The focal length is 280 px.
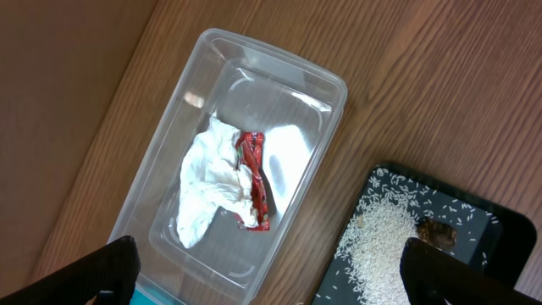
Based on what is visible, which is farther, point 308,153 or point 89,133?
point 89,133

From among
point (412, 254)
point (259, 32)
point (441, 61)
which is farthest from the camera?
point (259, 32)

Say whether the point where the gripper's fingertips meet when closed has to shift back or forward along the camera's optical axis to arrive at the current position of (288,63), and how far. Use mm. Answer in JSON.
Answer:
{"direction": "forward", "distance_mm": 211}

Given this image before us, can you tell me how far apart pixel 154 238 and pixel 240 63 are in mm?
300

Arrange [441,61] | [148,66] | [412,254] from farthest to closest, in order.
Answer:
[148,66]
[441,61]
[412,254]

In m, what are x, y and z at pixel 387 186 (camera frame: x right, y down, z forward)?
(0.157, 0.047, 0.362)

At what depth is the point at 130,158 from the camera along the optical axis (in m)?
0.45

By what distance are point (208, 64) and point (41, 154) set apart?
0.28m

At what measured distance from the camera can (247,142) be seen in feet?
1.27

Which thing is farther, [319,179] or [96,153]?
[96,153]

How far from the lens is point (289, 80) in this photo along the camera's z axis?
0.38 m

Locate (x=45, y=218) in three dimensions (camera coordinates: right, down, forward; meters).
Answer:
(-0.377, 0.113, 0.459)

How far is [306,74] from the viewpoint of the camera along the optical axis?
0.31 metres

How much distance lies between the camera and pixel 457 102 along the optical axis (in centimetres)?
35.2

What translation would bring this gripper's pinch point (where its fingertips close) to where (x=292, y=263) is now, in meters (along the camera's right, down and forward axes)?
(0.034, 0.124, 0.293)

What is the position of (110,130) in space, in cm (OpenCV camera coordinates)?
(-26.9, -3.5, 46.5)

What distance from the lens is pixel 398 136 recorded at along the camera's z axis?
0.37 meters

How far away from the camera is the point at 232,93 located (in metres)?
0.41

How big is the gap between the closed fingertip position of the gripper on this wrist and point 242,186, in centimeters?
26.7

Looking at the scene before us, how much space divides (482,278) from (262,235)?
352mm

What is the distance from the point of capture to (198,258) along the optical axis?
417mm

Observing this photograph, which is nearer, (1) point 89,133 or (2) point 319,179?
(2) point 319,179

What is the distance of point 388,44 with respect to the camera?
374 mm

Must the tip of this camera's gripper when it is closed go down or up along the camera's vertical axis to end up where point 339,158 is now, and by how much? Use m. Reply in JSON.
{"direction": "up", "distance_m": 0.025}

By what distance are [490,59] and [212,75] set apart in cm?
36.7

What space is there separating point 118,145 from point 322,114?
337 mm

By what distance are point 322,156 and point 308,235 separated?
0.11 meters
